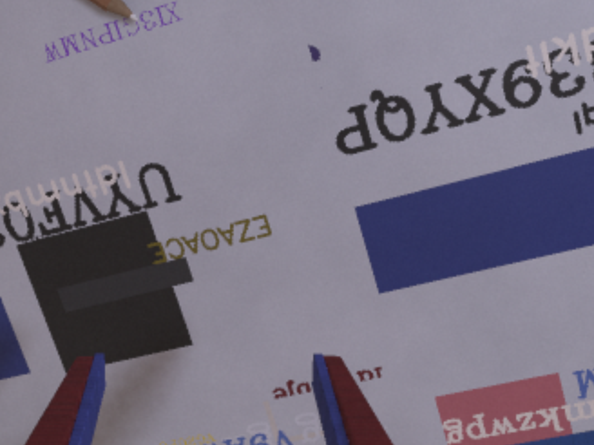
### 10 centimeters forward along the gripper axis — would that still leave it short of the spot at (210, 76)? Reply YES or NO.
NO.

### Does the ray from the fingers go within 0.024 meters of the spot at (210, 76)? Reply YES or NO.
NO.

